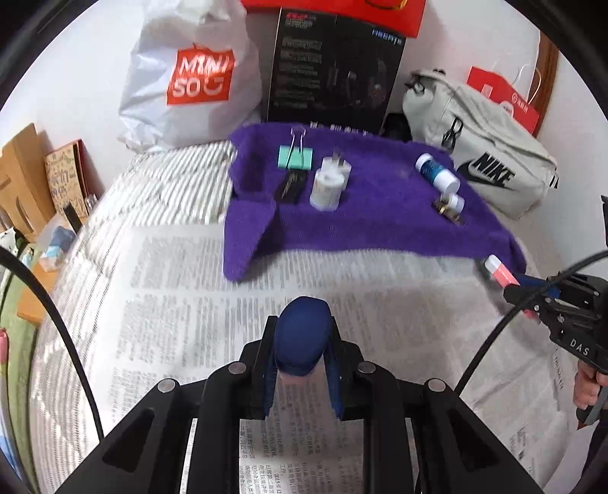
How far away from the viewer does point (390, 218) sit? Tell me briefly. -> The camera is 18.2 cm from point (390, 218).
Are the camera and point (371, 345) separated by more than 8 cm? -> Yes.
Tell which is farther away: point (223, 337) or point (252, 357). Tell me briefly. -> Point (223, 337) is deeper.
